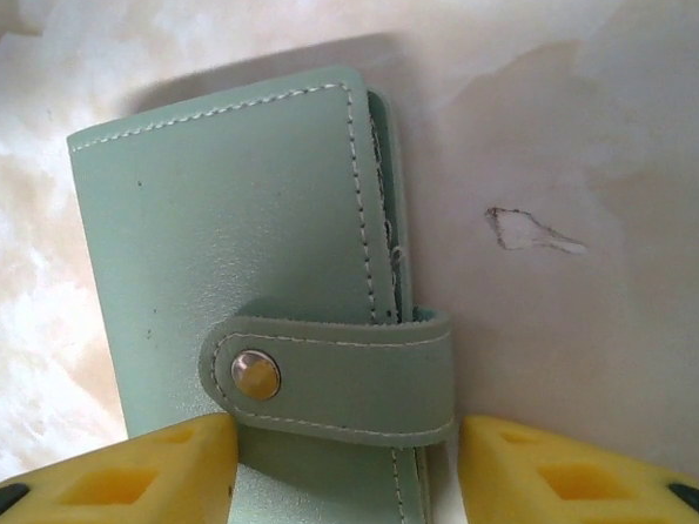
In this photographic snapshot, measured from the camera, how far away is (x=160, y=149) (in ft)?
0.30

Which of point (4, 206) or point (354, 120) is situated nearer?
point (354, 120)

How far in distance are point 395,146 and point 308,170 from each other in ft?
0.05

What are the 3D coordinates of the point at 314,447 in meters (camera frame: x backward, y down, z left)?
(-0.096, 0.038, 0.007)

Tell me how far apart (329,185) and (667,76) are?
0.05 m

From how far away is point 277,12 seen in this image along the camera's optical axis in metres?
0.09

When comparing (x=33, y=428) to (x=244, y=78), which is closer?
(x=244, y=78)

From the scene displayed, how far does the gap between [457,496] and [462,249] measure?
5.2 centimetres

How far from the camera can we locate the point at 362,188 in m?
0.08

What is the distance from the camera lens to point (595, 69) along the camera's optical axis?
0.235ft

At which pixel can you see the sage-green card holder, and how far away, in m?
(228,244), 0.090 m

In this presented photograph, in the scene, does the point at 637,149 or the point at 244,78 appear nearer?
the point at 637,149

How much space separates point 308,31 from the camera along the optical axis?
91 mm

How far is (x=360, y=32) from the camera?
87mm

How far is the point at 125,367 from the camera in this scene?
0.362ft

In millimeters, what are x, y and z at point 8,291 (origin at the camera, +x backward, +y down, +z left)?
(-157, 10, 118)

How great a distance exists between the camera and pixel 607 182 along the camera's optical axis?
0.07m

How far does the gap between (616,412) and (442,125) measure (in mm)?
59
